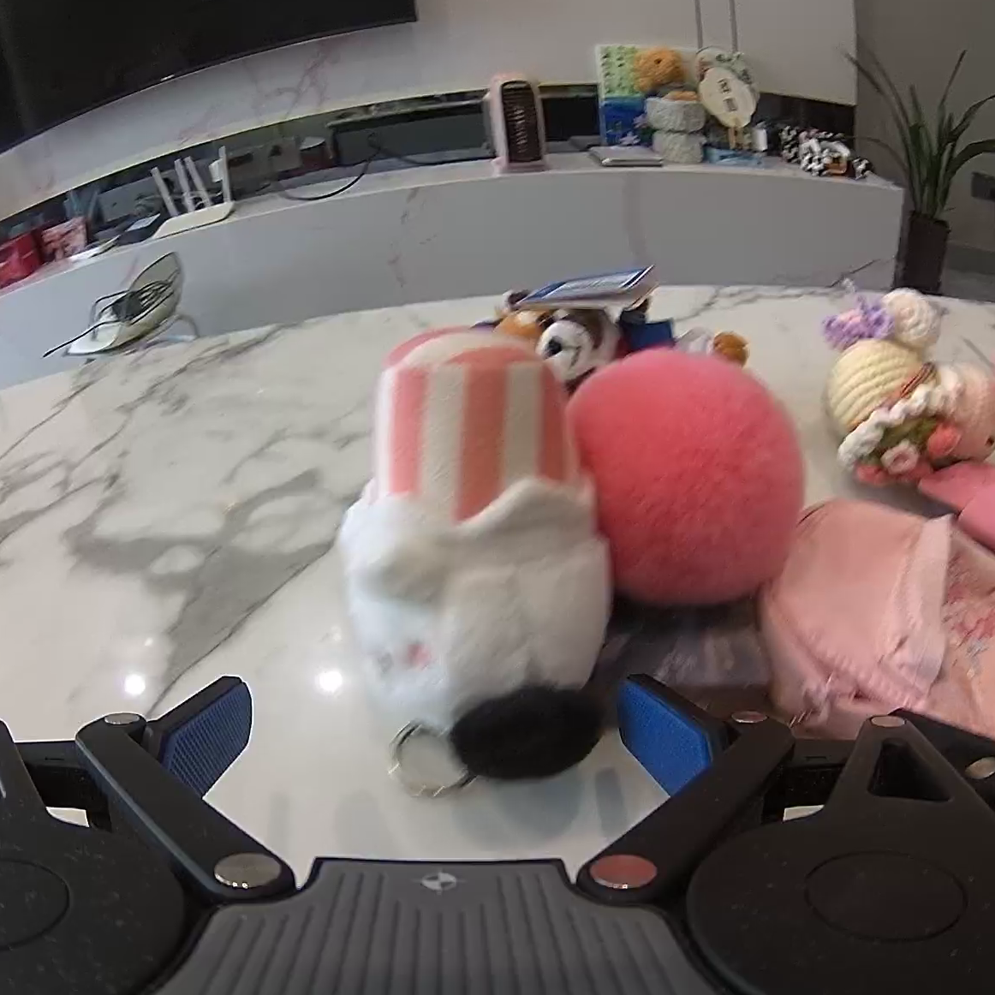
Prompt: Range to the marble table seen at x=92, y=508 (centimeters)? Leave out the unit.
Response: 32

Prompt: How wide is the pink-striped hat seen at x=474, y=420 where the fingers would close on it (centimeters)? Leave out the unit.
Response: 5

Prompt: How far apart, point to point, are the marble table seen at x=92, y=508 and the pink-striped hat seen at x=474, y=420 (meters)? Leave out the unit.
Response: 0.26

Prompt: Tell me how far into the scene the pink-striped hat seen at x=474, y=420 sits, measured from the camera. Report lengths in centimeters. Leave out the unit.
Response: 15

